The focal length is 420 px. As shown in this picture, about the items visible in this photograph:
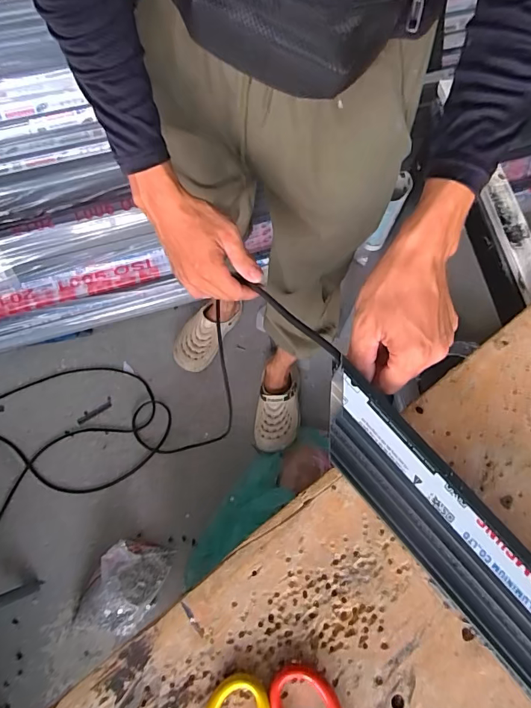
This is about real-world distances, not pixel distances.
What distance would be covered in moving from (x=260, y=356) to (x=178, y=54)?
856mm

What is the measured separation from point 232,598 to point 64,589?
890 mm

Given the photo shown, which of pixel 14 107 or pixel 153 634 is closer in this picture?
pixel 153 634

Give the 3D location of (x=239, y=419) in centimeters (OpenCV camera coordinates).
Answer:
(-7.2, 18.5, 119.0)

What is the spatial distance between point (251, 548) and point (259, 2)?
455 mm

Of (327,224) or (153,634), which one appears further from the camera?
(327,224)

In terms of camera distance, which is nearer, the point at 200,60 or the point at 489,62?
the point at 489,62

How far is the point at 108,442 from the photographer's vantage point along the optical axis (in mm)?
1138

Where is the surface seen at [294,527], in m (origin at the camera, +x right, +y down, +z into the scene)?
(0.025, 0.147, 0.355)

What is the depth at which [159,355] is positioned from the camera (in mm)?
1235

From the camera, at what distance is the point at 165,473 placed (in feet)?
3.70

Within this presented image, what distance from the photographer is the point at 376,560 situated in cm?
34.6

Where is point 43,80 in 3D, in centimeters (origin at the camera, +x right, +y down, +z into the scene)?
(-50.6, -62.3, 95.9)

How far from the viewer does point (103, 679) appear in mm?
318

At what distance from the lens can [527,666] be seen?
30.7 cm

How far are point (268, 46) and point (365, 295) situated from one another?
25.1cm

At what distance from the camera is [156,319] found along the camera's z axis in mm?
1264

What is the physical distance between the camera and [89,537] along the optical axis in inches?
41.39

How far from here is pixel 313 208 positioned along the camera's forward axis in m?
0.59

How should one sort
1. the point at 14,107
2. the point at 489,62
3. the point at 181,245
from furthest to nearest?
the point at 14,107
the point at 181,245
the point at 489,62

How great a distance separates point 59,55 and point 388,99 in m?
0.86

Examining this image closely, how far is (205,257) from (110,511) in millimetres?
873

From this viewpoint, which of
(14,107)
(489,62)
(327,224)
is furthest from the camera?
(14,107)
